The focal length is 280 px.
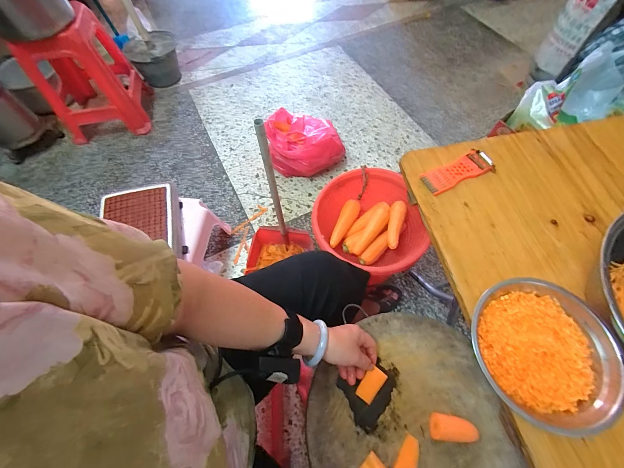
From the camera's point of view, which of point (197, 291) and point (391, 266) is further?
point (391, 266)

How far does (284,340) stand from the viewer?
0.436m

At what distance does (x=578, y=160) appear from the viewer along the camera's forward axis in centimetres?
66.5

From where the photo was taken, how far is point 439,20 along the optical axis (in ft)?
7.070

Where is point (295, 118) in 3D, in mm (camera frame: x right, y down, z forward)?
(-80, -553, 1353)

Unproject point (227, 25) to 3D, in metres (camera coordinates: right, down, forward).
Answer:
(-0.620, -1.530, 2.067)

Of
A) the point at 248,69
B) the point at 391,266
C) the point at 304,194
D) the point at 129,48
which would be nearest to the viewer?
the point at 391,266

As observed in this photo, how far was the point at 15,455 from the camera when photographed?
14.6 centimetres

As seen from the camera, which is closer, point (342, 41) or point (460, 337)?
point (460, 337)

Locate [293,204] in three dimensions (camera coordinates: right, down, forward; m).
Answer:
(-0.087, -0.135, 1.309)

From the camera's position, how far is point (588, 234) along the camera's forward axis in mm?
581

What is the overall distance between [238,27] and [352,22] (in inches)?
32.33

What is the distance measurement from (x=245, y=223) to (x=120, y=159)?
2.571ft

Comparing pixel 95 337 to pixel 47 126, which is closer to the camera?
pixel 95 337

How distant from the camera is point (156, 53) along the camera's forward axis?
1543mm

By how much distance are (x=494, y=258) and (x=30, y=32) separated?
6.263 ft

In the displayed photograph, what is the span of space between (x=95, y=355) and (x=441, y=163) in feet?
2.269

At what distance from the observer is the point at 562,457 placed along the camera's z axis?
1.417 ft

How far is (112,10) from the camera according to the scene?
1978mm

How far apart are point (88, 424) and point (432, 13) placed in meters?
2.912

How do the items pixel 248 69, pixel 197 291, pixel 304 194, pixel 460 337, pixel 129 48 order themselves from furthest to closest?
1. pixel 248 69
2. pixel 129 48
3. pixel 304 194
4. pixel 460 337
5. pixel 197 291

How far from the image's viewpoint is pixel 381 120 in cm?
156.1

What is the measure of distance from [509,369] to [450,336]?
0.129 metres
